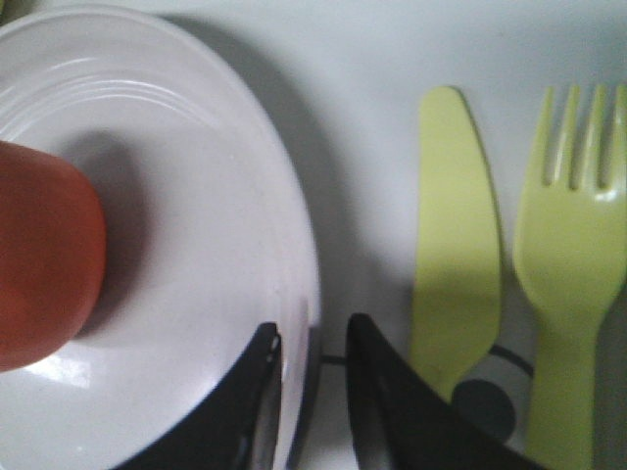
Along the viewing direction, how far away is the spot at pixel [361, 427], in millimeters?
Around 98 mm.
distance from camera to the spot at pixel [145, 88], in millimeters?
Around 177 mm.
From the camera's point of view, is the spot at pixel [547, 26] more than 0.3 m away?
No.
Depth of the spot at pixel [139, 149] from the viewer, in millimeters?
Around 176 mm.
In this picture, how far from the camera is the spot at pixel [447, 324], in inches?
Around 5 in.
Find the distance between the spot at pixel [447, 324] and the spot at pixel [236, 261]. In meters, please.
Around 0.07 m.
